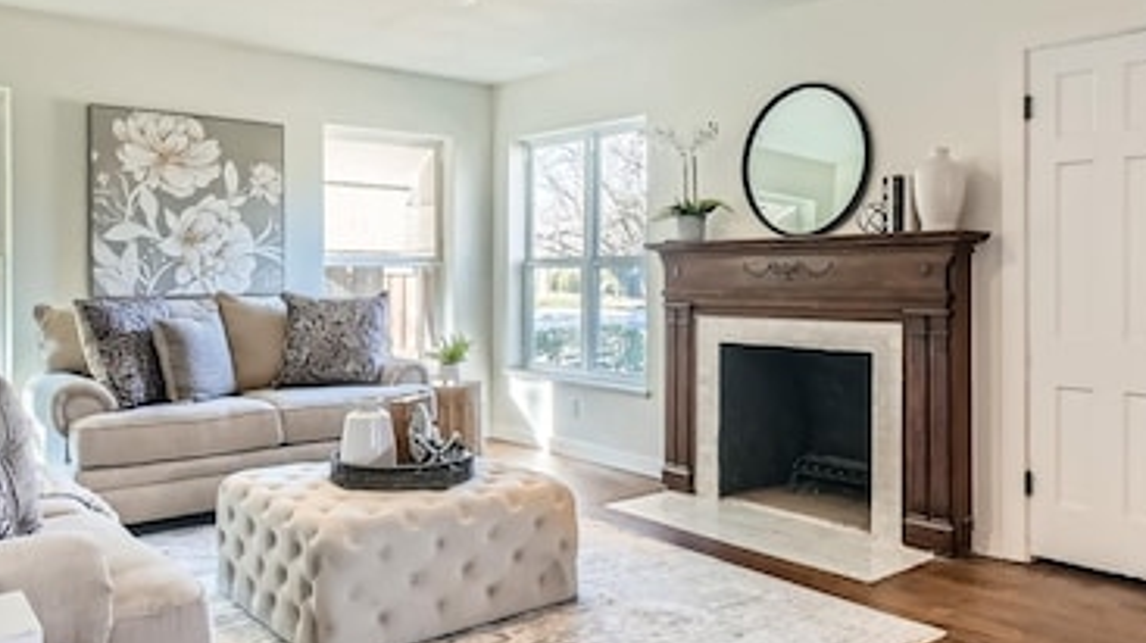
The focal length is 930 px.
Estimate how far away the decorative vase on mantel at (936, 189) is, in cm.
392.0
